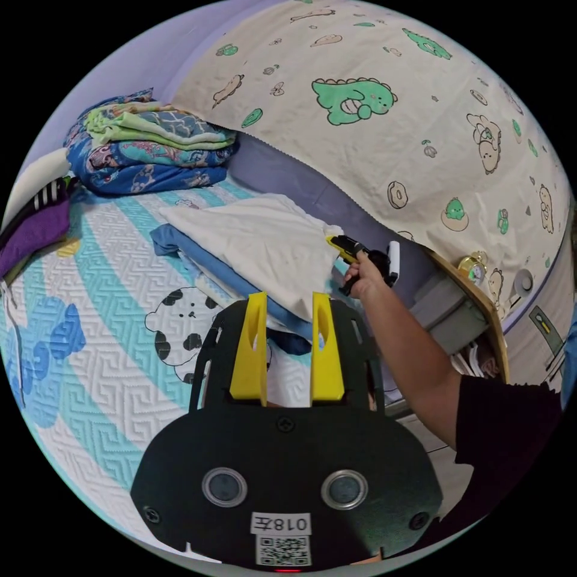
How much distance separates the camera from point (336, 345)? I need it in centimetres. 8.1 centimetres, roughly.
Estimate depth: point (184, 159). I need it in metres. Roughly 0.310 metres.
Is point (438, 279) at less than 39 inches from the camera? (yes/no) yes
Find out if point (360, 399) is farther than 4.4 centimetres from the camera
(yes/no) yes
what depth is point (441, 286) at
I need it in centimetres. Estimated at 38.6 centimetres.
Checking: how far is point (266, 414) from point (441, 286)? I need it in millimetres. ~575 millimetres
